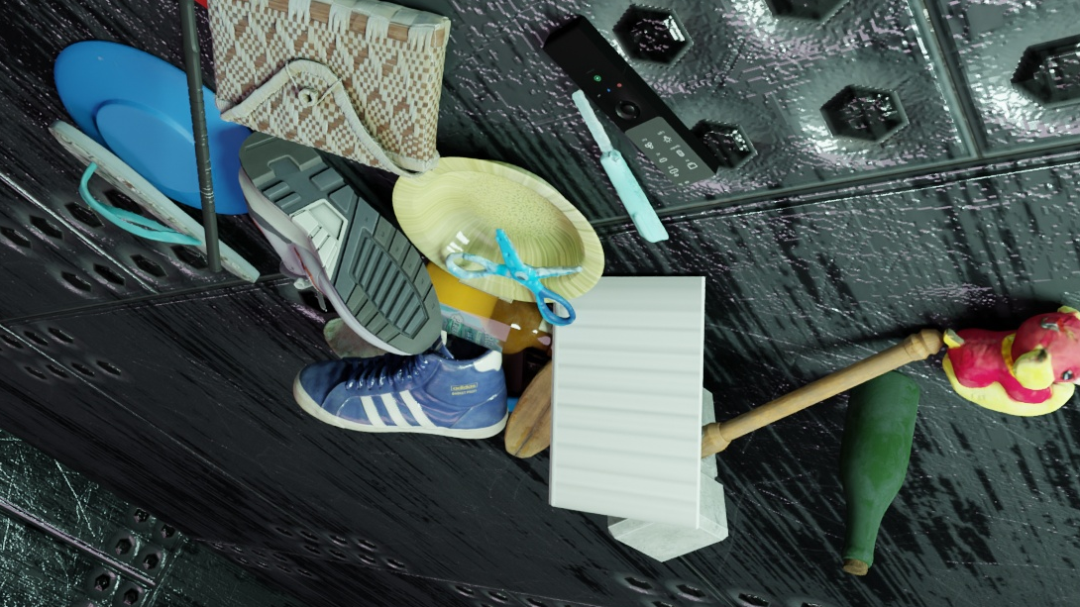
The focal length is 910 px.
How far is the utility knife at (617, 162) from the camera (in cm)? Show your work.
Edge pixels: (573, 92), (658, 242)
Real size across the view ≈ 12.7 cm
Apparent size = √((658 − 573)² + (242 − 92)²) = 172 px
Depth = focal length × real size ÷ apparent size = 910 × 12.7 ÷ 172 = 67.2 cm
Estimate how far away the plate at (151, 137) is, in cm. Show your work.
Edge pixels: (54, 64), (247, 212)
Real size across the view ≈ 23.2 cm
Apparent size = √((247 − 54)² + (212 − 64)²) = 243 px
Depth = focal length × real size ÷ apparent size = 910 × 23.2 ÷ 243 = 86.9 cm
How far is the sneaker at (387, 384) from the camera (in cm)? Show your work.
Edge pixels: (293, 382), (507, 396)
Real size across the view ≈ 21.9 cm
Apparent size = √((507 − 293)² + (396 − 382)²) = 214 px
Depth = focal length × real size ÷ apparent size = 910 × 21.9 ÷ 214 = 93.1 cm
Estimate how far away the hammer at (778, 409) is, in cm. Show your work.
Edge pixels: (661, 561), (928, 328)
Real size across the view ≈ 31.0 cm
Apparent size = √((928 − 661)² + (561 − 328)²) = 354 px
Depth = focal length × real size ÷ apparent size = 910 × 31.0 ÷ 354 = 79.7 cm
